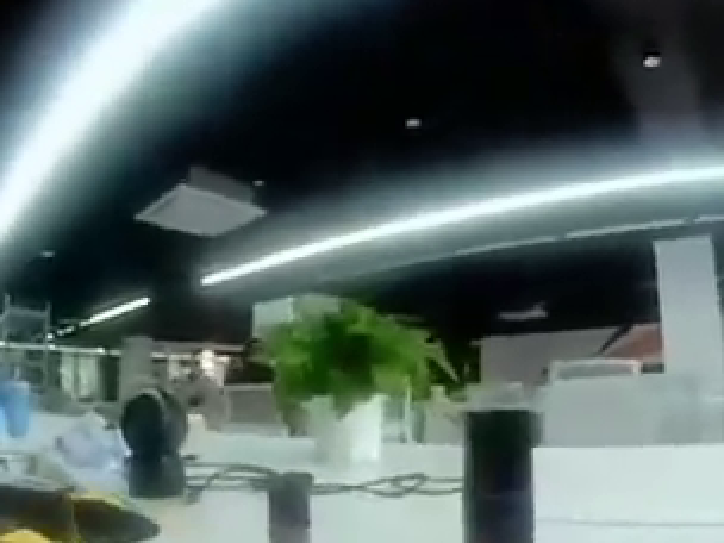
So is pixel column 346, row 160 further from the camera than 2 meters, would you say? (yes/no)
Answer: yes
What's the spatial distance between pixel column 55, row 527 and pixel column 313, row 379?
Answer: approximately 0.73 meters
Out of pixel column 313, row 379 and pixel column 203, row 296, which one is the farther away?
Answer: pixel column 203, row 296
Which has the larger depth value, pixel column 310, row 191 or pixel column 55, row 527?
Answer: pixel column 310, row 191
